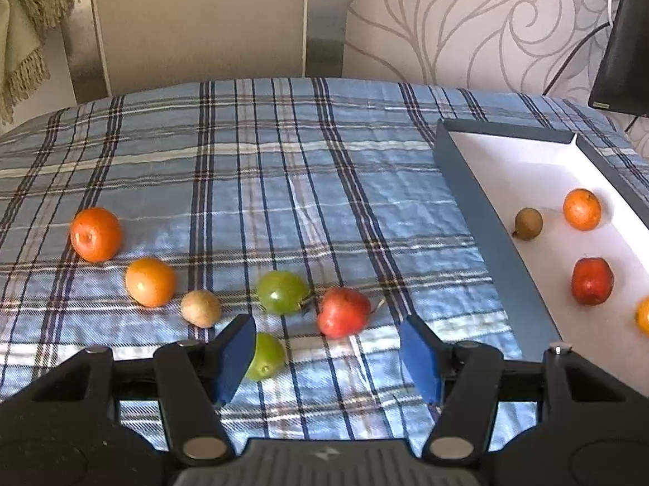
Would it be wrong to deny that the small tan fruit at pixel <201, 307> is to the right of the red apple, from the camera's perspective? No.
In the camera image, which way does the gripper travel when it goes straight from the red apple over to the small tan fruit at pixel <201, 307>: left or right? Left.
